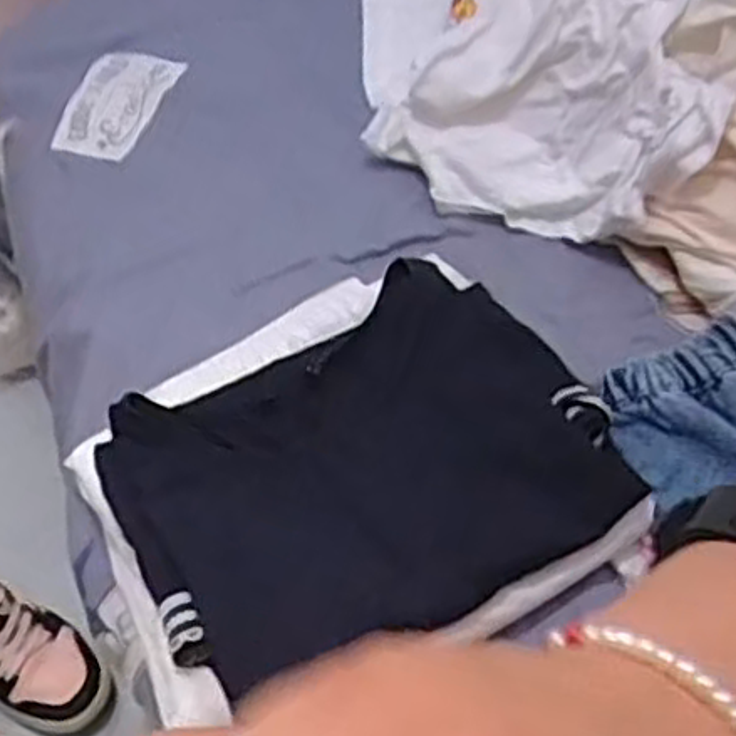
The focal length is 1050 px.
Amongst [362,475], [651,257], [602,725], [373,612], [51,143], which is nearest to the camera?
[602,725]

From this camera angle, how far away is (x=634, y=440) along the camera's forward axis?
2.180ft

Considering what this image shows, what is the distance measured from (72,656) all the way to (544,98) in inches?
26.88

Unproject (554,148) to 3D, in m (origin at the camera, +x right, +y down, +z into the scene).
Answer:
(0.156, -0.184, 0.876)

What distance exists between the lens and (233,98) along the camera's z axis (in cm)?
96.1

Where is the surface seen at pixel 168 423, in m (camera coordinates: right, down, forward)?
(-0.127, 0.035, 0.667)

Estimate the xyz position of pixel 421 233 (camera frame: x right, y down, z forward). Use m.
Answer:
(0.045, -0.111, 0.867)

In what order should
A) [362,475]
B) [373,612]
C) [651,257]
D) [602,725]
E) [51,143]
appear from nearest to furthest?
[602,725]
[373,612]
[362,475]
[651,257]
[51,143]

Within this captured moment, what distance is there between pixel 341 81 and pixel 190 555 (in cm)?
53.5

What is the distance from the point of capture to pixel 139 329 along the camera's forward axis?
31.95 inches

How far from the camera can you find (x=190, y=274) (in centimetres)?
83.2

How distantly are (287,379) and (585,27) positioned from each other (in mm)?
396

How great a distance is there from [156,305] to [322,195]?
0.18 metres

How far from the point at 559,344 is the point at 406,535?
247 mm

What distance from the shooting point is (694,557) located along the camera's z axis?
0.28m

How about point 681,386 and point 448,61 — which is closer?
point 681,386

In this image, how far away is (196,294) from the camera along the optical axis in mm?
827

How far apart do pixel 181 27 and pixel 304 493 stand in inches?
22.16

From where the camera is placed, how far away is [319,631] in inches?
22.98

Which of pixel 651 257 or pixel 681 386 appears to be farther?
pixel 651 257

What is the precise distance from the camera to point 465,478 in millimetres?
643

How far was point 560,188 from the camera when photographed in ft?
2.84

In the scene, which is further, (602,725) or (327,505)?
(327,505)
